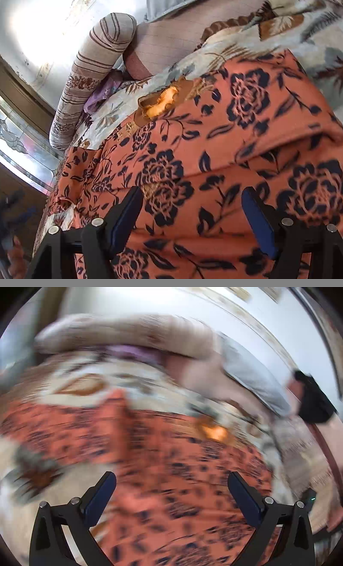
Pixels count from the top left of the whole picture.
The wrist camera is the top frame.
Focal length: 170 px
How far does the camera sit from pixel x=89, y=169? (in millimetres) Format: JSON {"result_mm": 383}
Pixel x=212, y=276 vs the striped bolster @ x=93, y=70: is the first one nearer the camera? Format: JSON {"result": true}
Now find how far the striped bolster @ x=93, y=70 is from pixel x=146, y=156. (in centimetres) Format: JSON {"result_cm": 42.7}
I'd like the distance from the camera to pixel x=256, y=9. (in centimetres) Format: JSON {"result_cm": 31.1}
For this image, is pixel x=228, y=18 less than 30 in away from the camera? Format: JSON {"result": true}
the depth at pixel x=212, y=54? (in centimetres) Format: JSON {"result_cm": 37.1}
